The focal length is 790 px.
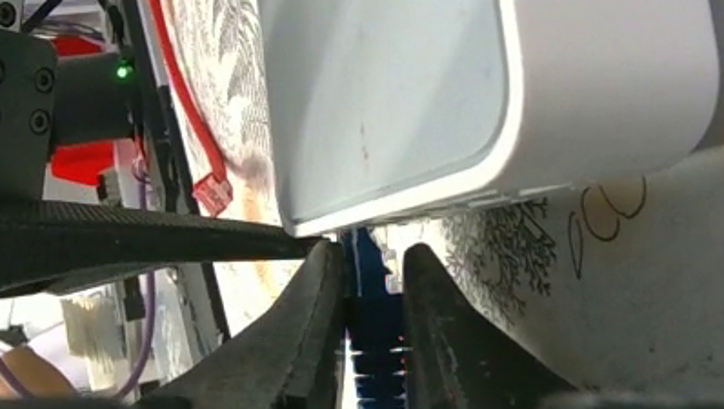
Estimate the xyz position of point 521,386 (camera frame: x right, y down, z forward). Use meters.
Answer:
(0.016, 0.018, 0.080)

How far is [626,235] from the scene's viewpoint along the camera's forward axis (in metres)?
0.104

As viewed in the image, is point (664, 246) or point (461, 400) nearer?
point (461, 400)

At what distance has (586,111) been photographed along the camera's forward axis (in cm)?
6.8

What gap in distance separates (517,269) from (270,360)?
0.187 ft

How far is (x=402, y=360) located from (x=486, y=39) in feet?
0.261

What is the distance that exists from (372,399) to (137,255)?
5.0cm

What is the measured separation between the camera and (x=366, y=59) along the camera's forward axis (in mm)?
100

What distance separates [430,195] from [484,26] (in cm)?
2.2

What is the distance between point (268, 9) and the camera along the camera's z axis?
5.87 inches

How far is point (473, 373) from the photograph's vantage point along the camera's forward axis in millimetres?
83

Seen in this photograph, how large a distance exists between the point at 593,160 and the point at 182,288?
1.607ft

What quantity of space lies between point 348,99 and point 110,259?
6.1cm

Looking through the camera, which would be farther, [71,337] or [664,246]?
[71,337]

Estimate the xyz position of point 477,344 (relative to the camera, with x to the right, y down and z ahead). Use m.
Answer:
(0.014, 0.016, 0.093)

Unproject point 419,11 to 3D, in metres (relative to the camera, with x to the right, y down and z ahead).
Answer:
(0.006, -0.021, 0.083)

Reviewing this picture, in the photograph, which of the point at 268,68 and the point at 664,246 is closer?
the point at 664,246

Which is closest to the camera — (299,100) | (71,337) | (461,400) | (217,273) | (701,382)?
(461,400)

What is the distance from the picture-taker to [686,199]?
9.2 centimetres

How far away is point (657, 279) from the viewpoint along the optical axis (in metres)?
0.100

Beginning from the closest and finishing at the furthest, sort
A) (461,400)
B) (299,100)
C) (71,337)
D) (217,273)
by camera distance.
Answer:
(461,400), (299,100), (217,273), (71,337)

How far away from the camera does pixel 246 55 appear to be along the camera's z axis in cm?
28.1

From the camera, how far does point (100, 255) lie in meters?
0.143
